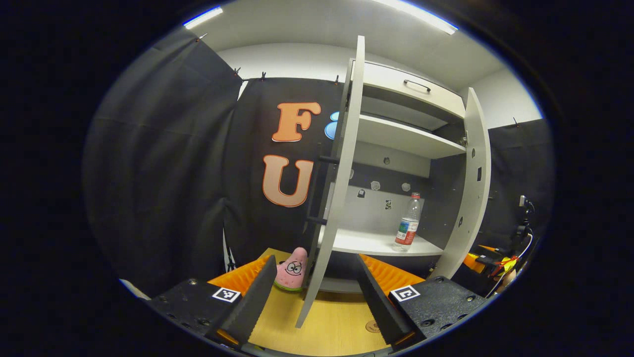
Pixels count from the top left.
Is the surface at (347, 242) in excess of 10 inches from the lens?
Answer: yep
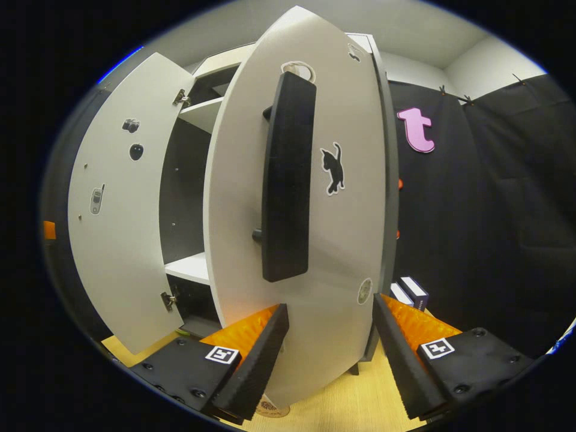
Is the surface at (369, 92) in excess of 20 inches from the lens?
Answer: nope
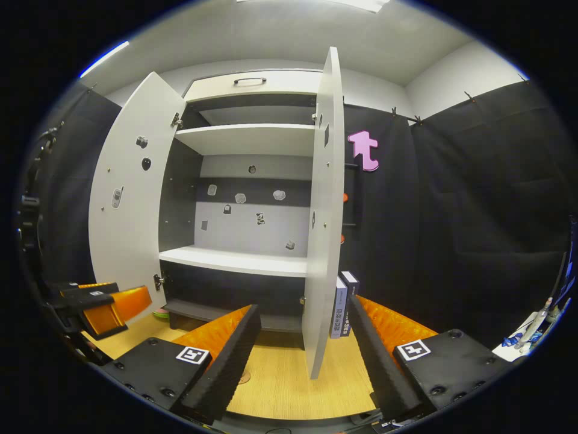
Is the surface at (288, 325) in excess of 8 inches from the lens?
Answer: yep
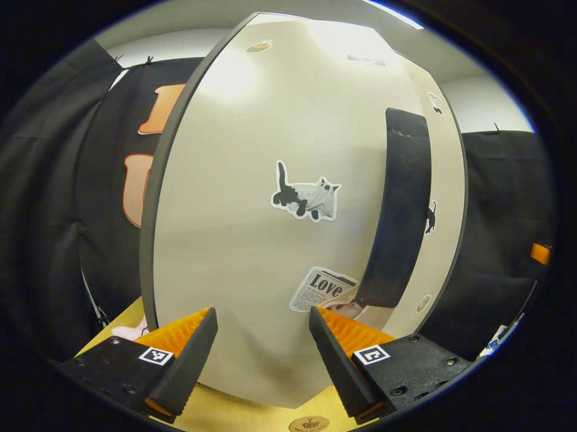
Is the surface at (136, 271) in excess of 10 inches from the lens?
Answer: yep
